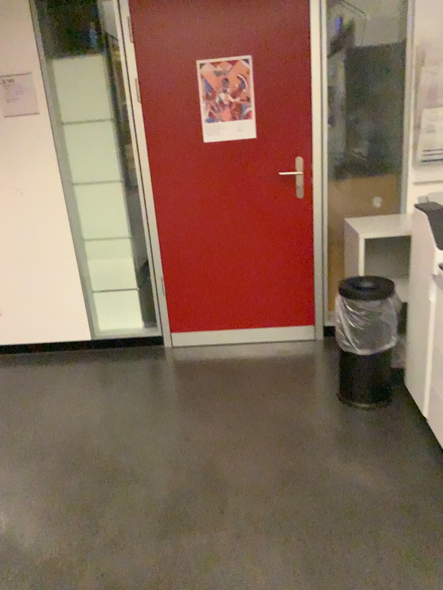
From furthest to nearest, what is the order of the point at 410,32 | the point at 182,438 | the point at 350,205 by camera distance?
the point at 350,205
the point at 410,32
the point at 182,438

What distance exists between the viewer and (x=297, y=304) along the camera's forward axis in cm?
309

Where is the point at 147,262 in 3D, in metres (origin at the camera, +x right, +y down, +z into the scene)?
(-0.46, -0.16, 3.13)

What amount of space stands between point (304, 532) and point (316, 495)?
0.60ft

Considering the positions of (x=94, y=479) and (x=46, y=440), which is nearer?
(x=94, y=479)

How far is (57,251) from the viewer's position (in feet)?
10.0

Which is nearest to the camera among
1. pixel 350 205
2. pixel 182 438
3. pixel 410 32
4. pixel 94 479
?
pixel 94 479

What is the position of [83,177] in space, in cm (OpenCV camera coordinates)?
(-84, -68, 301)

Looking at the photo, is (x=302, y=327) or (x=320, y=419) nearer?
(x=320, y=419)

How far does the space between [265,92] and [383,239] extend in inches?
43.3

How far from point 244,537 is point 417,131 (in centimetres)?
219

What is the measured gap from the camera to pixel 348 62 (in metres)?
2.71

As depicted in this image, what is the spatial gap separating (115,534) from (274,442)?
0.77 meters

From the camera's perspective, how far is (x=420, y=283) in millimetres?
2154

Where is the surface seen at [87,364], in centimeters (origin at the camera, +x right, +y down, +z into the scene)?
(-83, 47, 308)

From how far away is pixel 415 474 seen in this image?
6.35ft

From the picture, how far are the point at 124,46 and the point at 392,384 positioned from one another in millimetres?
2284

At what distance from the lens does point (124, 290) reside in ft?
10.6

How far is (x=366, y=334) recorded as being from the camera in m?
2.27

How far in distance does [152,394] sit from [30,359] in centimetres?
101

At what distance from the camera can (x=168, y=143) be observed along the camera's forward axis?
281 centimetres

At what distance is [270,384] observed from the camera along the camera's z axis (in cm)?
267

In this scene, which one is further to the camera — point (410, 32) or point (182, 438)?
point (410, 32)
